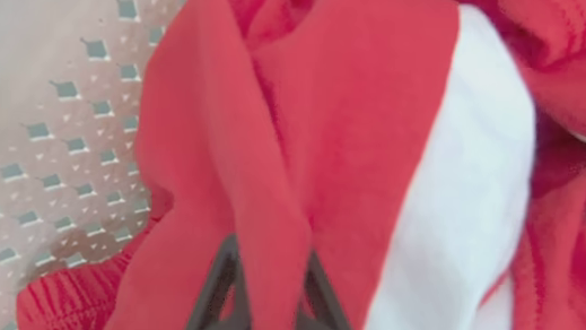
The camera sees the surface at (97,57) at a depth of 5.5 inches.
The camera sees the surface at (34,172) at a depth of 5.6 inches.
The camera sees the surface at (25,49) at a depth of 4.7 inches.
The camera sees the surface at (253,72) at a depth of 4.3 inches.
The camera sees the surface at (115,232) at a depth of 7.3 inches.
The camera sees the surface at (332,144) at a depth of 4.1 inches.
